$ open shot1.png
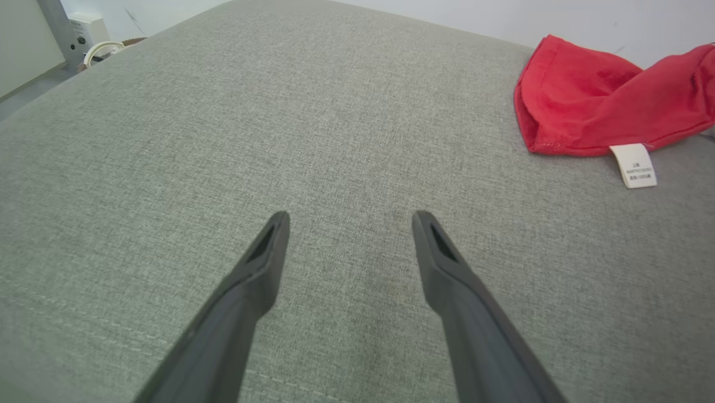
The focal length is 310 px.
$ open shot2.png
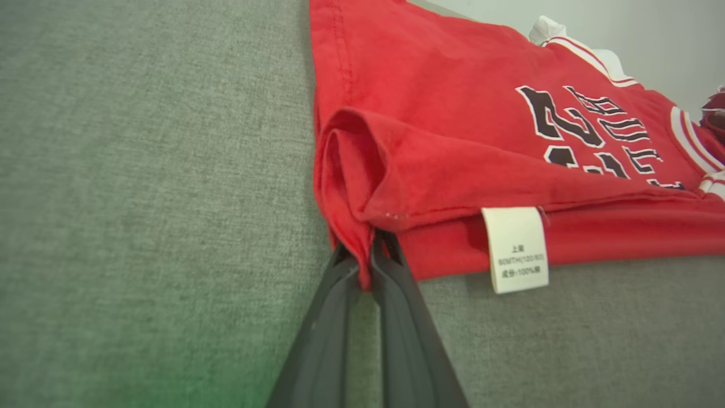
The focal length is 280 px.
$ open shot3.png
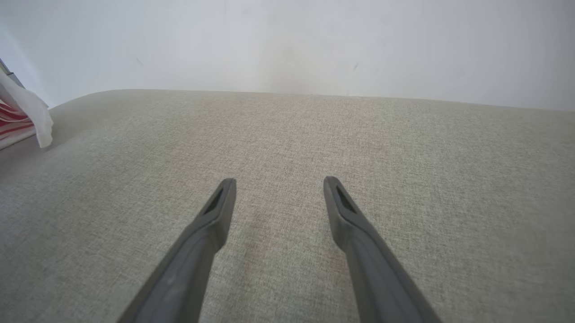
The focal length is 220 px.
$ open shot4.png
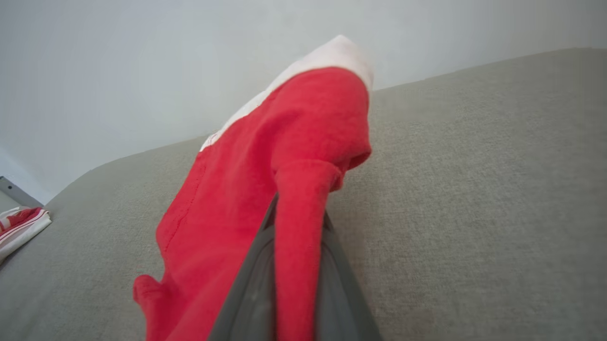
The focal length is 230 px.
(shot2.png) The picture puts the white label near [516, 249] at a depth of 103 millimetres.
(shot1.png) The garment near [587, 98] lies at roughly 254 millimetres from the camera.
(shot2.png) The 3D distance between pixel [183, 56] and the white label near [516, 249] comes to 164 millimetres.
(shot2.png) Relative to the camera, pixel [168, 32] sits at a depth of 130 millimetres.
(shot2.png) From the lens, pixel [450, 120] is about 147 millimetres away.
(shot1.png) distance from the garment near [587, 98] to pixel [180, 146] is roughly 312 millimetres
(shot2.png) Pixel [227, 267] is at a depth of 89 millimetres.
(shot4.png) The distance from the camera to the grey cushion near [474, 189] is 159 millimetres.
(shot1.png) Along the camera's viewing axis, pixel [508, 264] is 167 millimetres out.
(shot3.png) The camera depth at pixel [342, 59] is 430 millimetres.
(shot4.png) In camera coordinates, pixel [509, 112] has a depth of 207 millimetres.
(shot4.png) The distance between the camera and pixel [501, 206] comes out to 145 millimetres.
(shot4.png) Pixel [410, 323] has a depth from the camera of 121 millimetres.
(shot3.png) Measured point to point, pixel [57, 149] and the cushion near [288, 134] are 244 millimetres apart.
